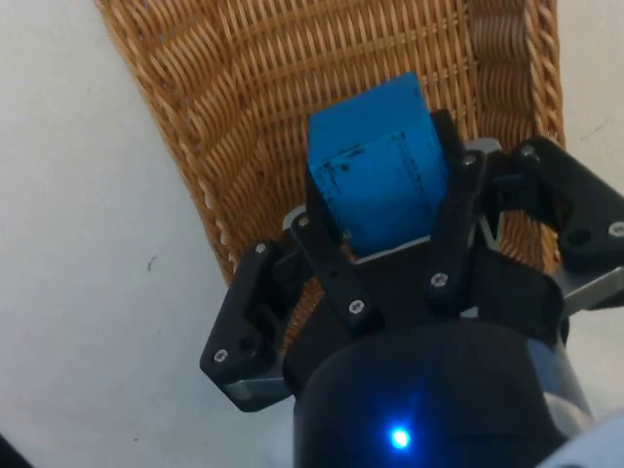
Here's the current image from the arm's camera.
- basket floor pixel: (244, 88)
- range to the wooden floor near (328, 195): Not visible
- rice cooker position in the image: No rice cooker in view
